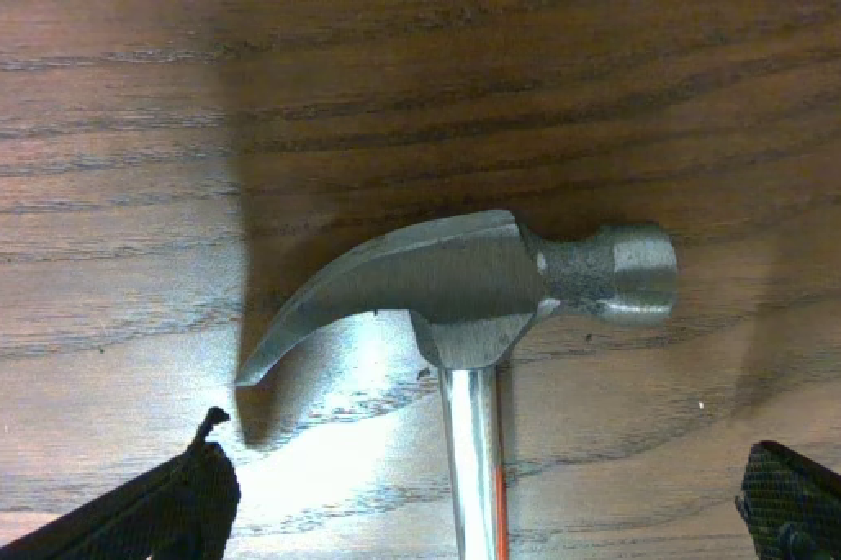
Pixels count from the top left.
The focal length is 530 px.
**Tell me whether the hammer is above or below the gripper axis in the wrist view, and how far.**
Move 0.041 meters up.

